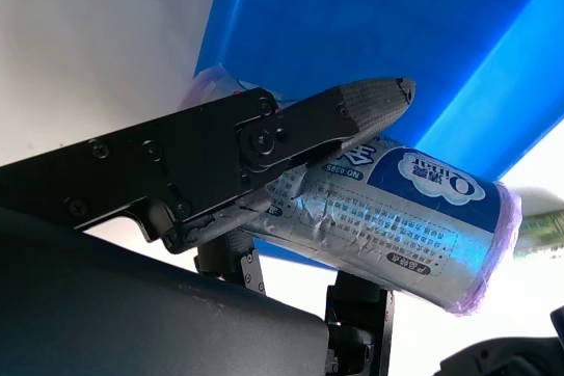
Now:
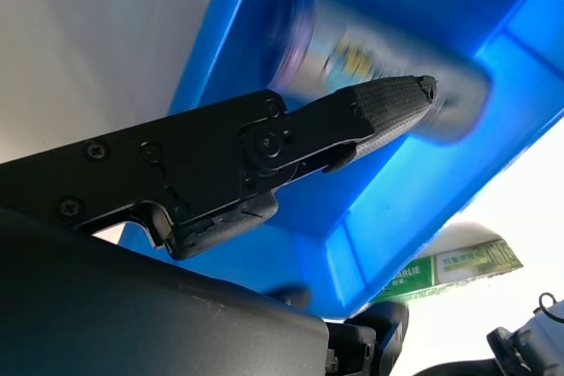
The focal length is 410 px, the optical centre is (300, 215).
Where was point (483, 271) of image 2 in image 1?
[546, 242]
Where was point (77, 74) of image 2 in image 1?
[130, 32]
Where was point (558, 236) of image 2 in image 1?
out of view
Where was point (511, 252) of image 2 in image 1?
out of view
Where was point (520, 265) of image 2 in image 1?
out of view
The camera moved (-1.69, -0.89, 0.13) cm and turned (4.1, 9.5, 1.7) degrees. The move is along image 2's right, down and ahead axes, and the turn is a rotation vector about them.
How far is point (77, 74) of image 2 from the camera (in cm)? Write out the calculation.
In image 1: (130, 32)
Lens distortion: small
Without the rotation = (130, 32) rotated by (-4.1, -9.5, -1.7) degrees = (45, 58)
Shift in x = 45 - 77 = -32 px
Pixels from centre = 45 - 300 = -255 px
Depth = (focal length * move right - pixels from centre * move ahead) / shift = (410 * (-1.69) - (-255) * 0.13) / (-32) = (-692.9 - (-33.15)) / (-32) = -659.75 / (-32) = 20.6 cm
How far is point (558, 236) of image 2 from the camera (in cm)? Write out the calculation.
In image 1: out of view, so can't triangulate
Depth by eye ≈ 42.2 cm
